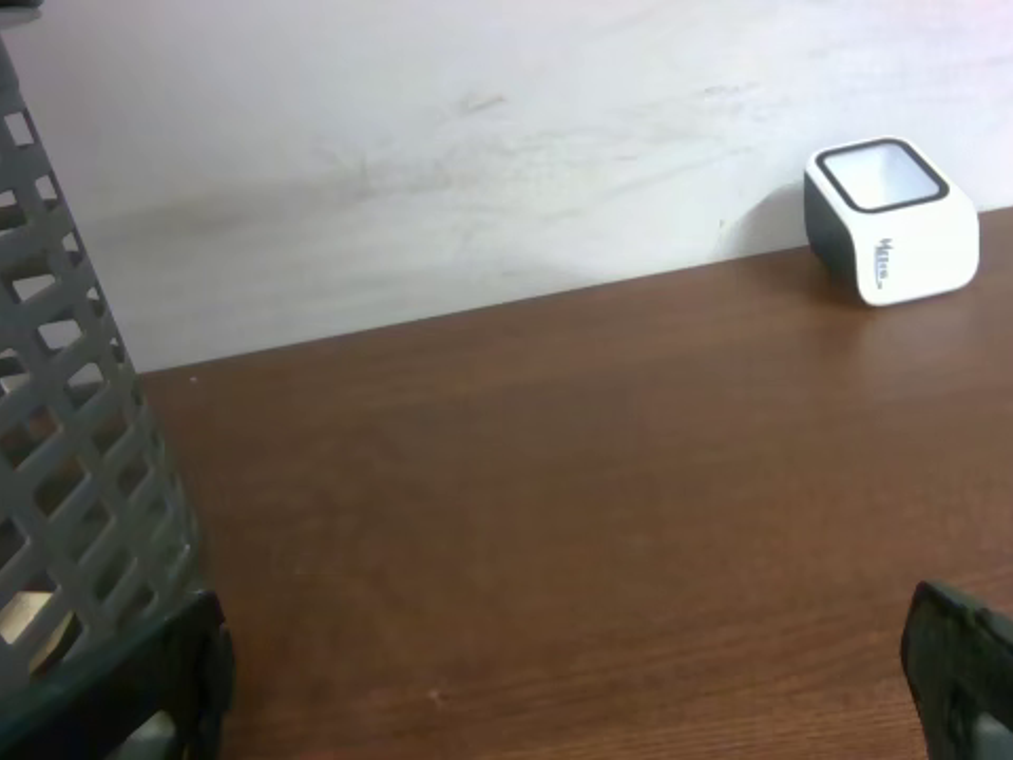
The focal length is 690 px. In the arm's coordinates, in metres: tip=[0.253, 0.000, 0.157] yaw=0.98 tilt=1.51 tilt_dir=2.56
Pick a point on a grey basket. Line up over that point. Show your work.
Grey basket: pixel (43, 509)
Going straight down, the gripper lands: below the image
Error right in the image ≈ -0.235 m
Error up in the image ≈ 0.152 m
Image right, in the arm's axes = (cos(yaw), sin(yaw)) = (cos(0.98), sin(0.98)) = (0.557, 0.830)
Image up, in the arm's axes = (-sin(yaw), cos(yaw)) = (-0.830, 0.557)
Move = error right × image right + error up × image up = -0.235 × (0.557, 0.830) + 0.152 × (-0.830, 0.557) = (-0.257, -0.110) m
New position = tip + move = (0.253, 0.000) + (-0.257, -0.110) = (-0.004, -0.110) m
Distance to move = √((-0.257)² + (-0.110)²) = 0.280 m
Lined up already (within 0.02 m)? 0.280 ≥ 0.02, so no
